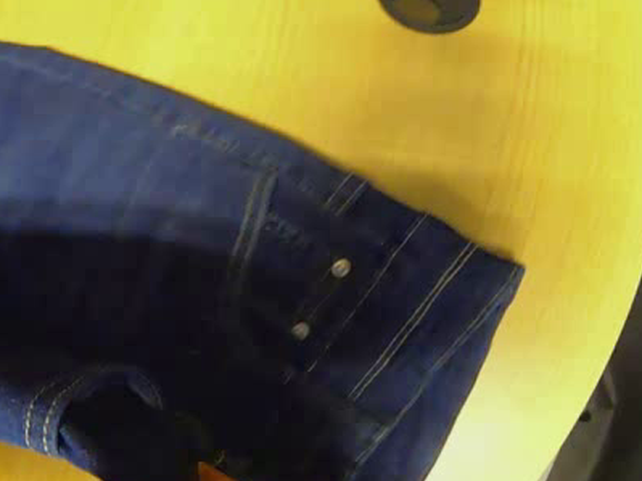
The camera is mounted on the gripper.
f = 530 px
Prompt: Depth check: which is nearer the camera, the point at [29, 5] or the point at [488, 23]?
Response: the point at [488, 23]

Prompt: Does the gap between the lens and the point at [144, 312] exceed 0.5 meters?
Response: nope

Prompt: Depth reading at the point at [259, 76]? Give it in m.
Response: 0.263 meters

